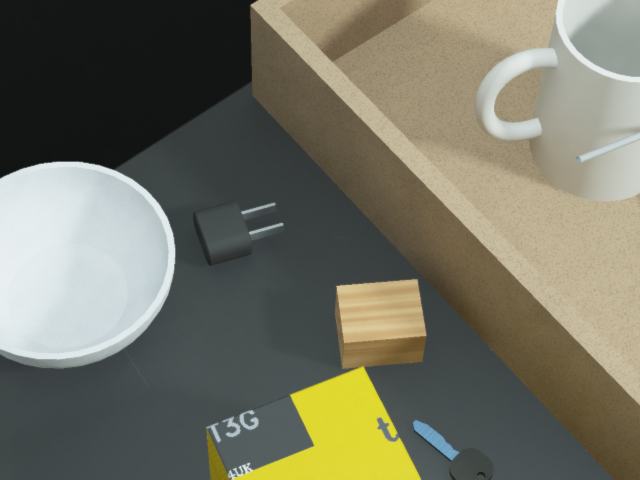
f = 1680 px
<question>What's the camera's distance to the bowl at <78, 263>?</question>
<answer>83.9 cm</answer>
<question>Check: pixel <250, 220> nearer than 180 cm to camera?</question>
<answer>Yes</answer>
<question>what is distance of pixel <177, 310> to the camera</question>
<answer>83.0 cm</answer>
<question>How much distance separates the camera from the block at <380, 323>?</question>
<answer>79.9 cm</answer>
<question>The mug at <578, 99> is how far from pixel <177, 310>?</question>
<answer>22.1 cm</answer>
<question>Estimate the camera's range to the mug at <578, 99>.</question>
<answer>80.7 cm</answer>
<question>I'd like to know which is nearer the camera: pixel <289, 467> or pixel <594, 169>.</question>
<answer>Pixel <289, 467></answer>
